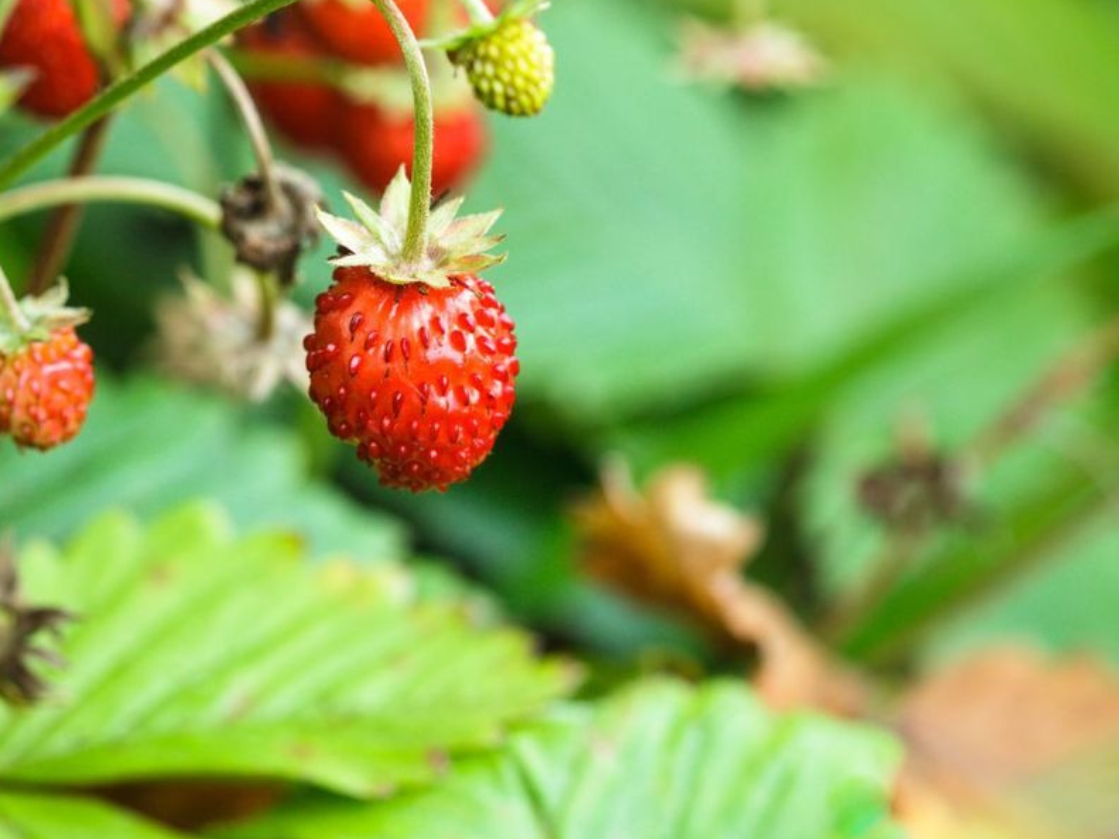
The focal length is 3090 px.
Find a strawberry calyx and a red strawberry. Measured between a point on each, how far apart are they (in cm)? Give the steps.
Strawberry calyx: at (393, 247), depth ≈ 17.0 cm
Red strawberry: at (411, 343), depth ≈ 16.8 cm
Gap across the image ≈ 0.5 cm
Depth gap = 17.0 - 16.8 = 0.2 cm
Total distance = sqrt(gap across the image^2 + depth gap^2) = sqrt(0.5^2 + 0.2^2) = 0.5 cm
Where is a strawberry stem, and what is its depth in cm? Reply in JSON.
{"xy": [421, 116], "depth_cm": 16.1}
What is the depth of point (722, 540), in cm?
26.8
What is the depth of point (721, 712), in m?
0.23
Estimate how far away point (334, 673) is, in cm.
22.4
